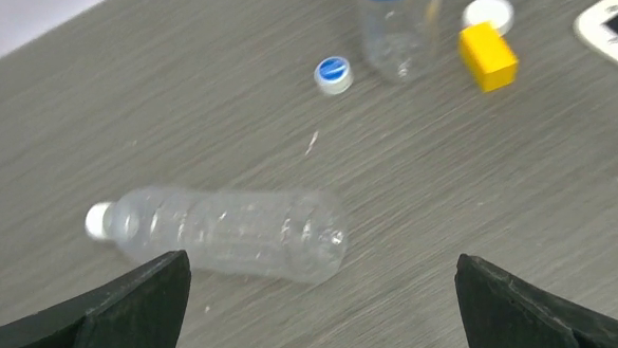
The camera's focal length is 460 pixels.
The lateral move that lines the hand up with the bottle at (256, 234) is 4.3 cm to the left.
The horizontal offset in the image from the tool tip to the white round screw cap at (489, 7) is 14.3 cm to the right.
The side-to-side move that centers the gripper on the bluish-white cap at (334, 70) is 0.8 cm to the right.
The along-axis distance from the fingertips to the white round screw cap at (489, 7) works out to 30.4 cm.
